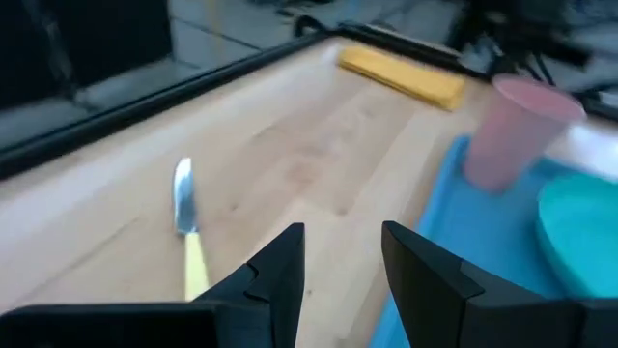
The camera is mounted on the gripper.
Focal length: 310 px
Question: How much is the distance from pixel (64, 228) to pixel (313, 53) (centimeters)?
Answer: Roughly 52.6 centimeters in a straight line.

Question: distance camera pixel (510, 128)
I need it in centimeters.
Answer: Maybe 30.6 centimeters.

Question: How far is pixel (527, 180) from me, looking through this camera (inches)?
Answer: It's roughly 15.7 inches from the lens.

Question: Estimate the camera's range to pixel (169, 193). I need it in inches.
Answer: 11.2 inches.

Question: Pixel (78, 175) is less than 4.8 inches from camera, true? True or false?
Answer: False.

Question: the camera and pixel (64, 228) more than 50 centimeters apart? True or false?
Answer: False.

